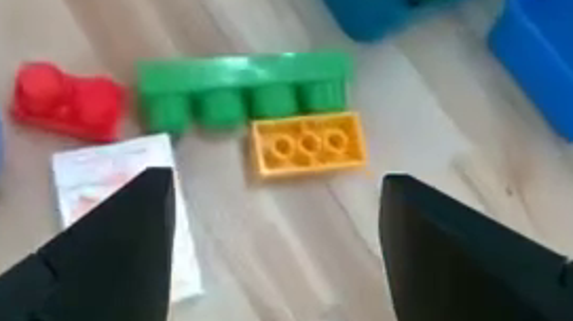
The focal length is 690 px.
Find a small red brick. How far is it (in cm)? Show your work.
Location: (66, 100)
Opposite edges: (14, 90), (123, 115)
Span in the image = √((123 - 14)² + (115 - 90)²) = 112 px
Physical span ≈ 6.0 cm
Distance = focal length · physical span / span in the image = 690 · 6.0 / 112 = 37.0 cm
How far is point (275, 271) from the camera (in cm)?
38.9
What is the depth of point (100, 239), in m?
0.078
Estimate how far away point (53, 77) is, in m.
0.369
